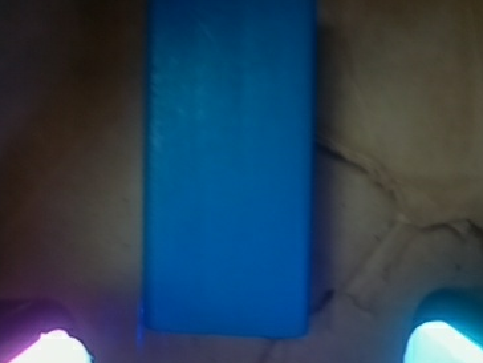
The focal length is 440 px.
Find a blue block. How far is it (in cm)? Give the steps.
Position in the image: (231, 41)
Opposite edges: (144, 155), (312, 158)
Apparent span = sqrt((312 - 144)**2 + (158 - 155)**2) = 168 px
True span ~ 3.2 cm
Depth = focal length * true span / apparent span = 440 * 3.2 / 168 = 8.4 cm
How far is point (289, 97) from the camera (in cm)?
8.1
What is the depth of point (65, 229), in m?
0.101
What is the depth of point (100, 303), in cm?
9.9
